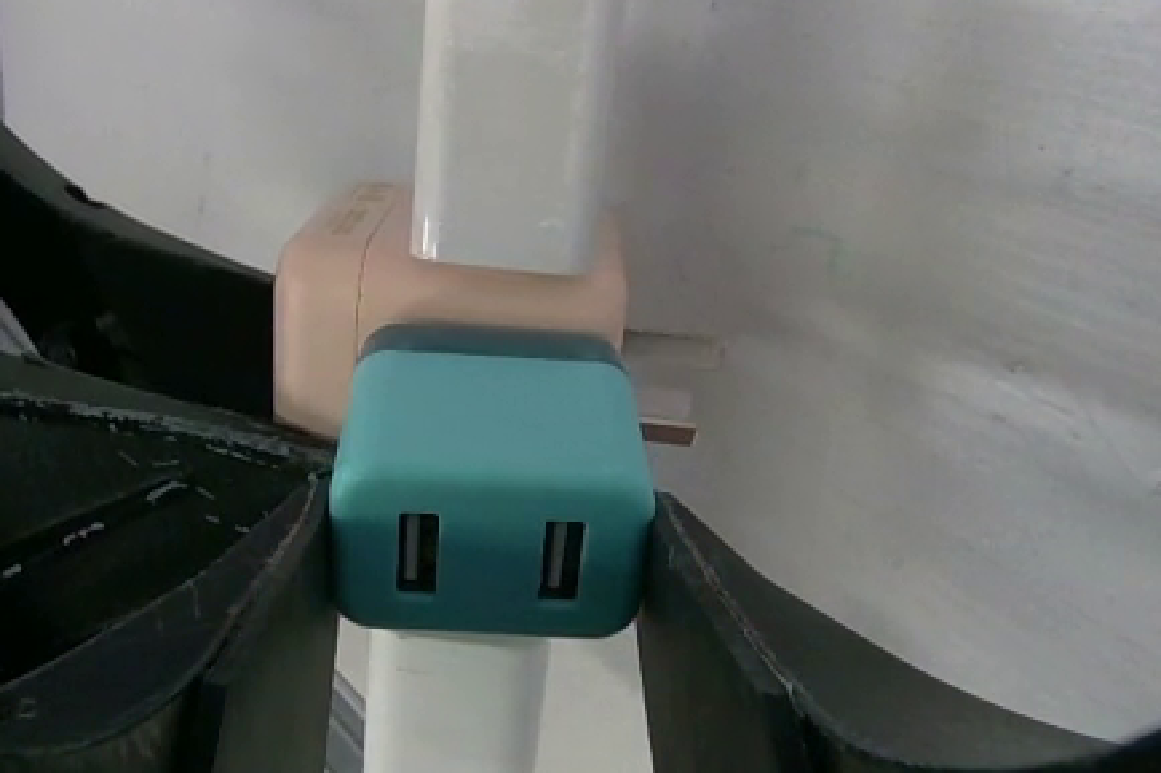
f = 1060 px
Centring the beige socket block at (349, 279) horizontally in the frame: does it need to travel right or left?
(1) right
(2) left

1

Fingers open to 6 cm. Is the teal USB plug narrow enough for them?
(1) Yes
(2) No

1

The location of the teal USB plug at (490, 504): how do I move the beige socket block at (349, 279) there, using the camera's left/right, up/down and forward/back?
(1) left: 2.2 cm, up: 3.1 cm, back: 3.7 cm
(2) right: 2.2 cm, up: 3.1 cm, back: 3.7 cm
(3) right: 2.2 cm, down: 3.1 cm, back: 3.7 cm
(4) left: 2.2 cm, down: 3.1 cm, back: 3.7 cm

3

